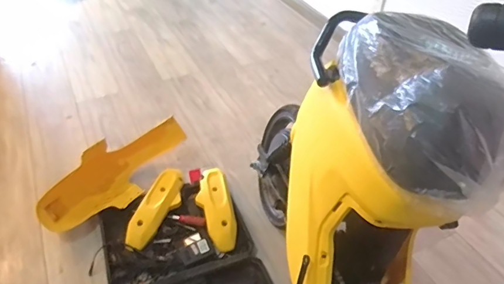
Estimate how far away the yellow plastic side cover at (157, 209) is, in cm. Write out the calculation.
Opposite edges: (180, 170), (129, 247)
Actual span ~ 29.2 cm
Span in the image = sqrt((180 - 129)**2 + (247 - 170)**2) = 92 px
Focal length ~ 400 px
Distance from the camera = focal length * actual span / span in the image = 400 * 29.2 / 92 = 127.0 cm
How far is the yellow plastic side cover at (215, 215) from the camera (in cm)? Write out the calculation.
Opposite edges: (205, 170), (228, 252)
Actual span ~ 27.3 cm
Span in the image = sqrt((228 - 205)**2 + (252 - 170)**2) = 85 px
Distance from the camera = focal length * actual span / span in the image = 400 * 27.3 / 85 = 128.5 cm
